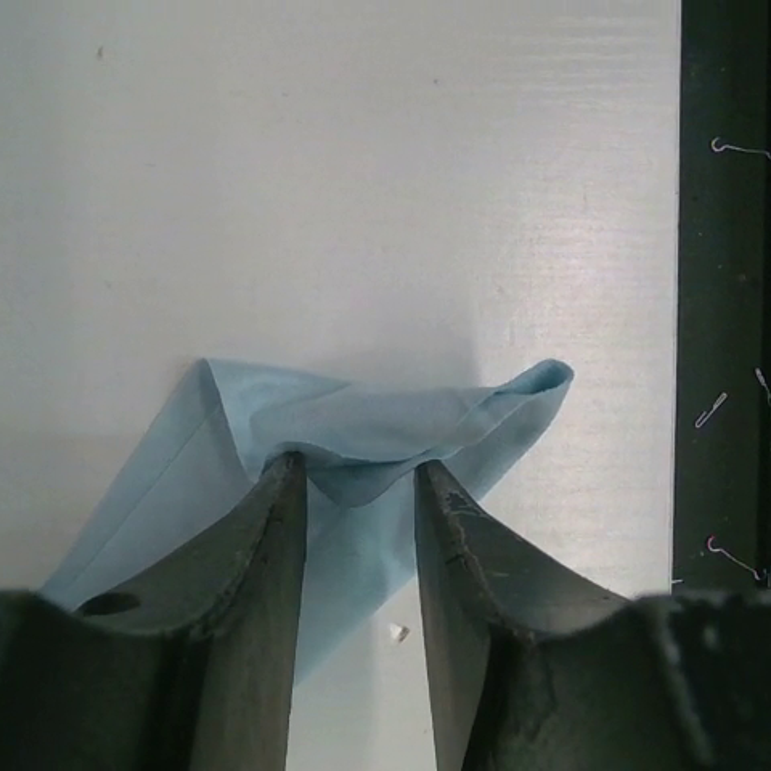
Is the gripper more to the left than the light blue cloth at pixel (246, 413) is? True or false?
False.
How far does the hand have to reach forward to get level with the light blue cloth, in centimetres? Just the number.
1.7
